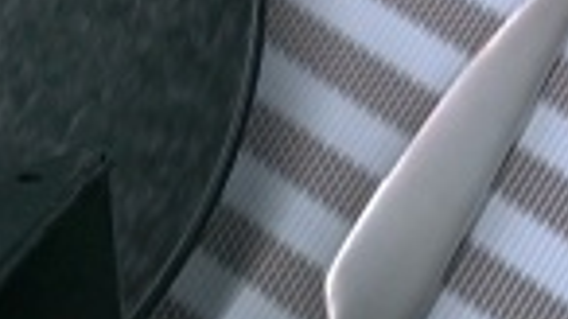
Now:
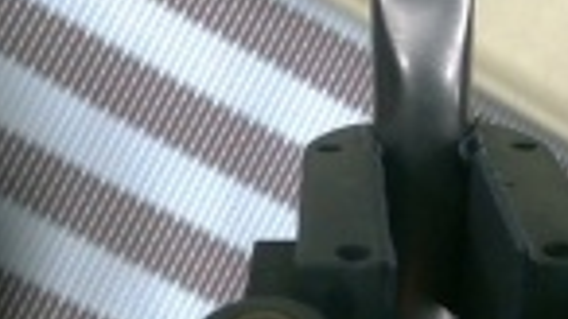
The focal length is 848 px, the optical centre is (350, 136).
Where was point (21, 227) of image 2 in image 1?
[306, 92]
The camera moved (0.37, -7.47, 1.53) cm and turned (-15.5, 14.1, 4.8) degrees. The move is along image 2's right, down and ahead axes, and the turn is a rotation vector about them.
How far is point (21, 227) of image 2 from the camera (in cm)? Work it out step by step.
Match in image 1: (306, 92)
Lens distortion: small
Corrected for the turn = (306, 92) rotated by (15.5, -14.1, -4.8) degrees = (66, -142)
Shift in y = -142 - 227 = -369 px
Pixels from centre = -142 - 136 = -278 px
Depth = (focal length * move down - pixels from centre * move ahead) / shift = (848 * (-7.47) - (-278) * 1.53) / (-369) = (-6334.56 - (-425.34)) / (-369) = -5909.22 / (-369) = 16.0 cm
